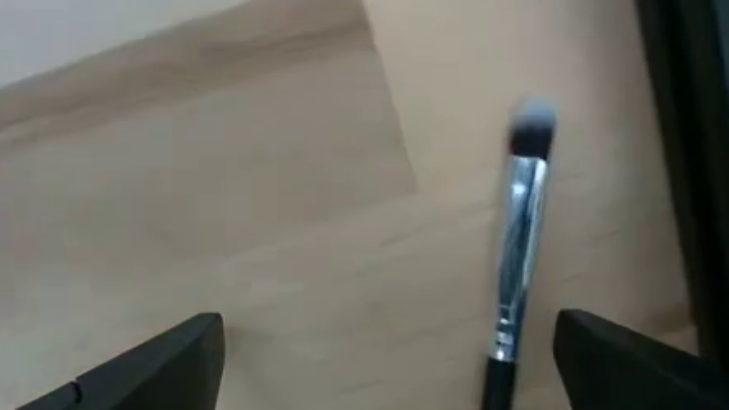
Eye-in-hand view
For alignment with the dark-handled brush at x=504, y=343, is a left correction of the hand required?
no

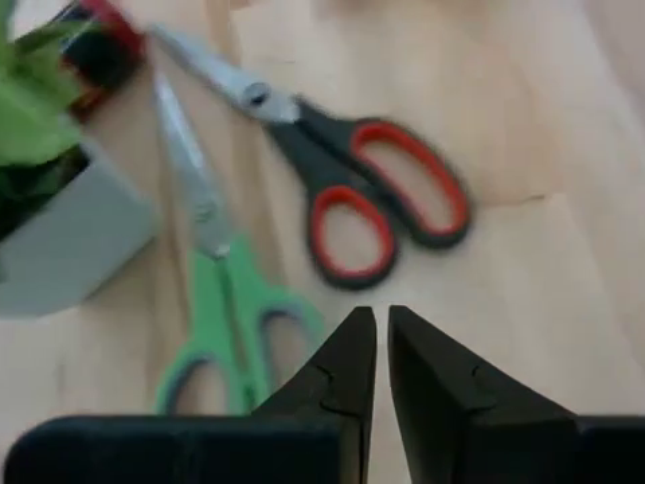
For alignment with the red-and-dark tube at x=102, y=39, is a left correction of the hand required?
yes

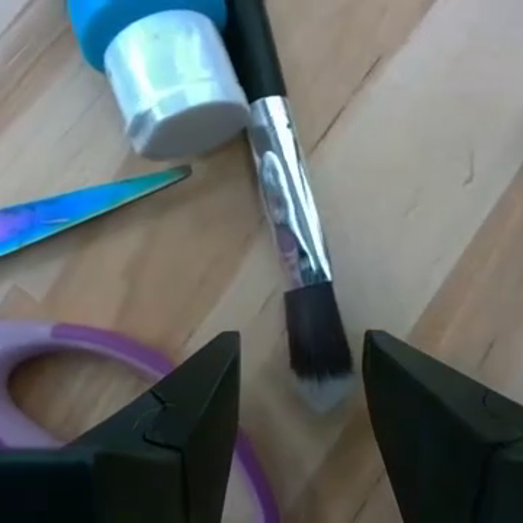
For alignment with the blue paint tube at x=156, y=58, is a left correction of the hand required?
yes

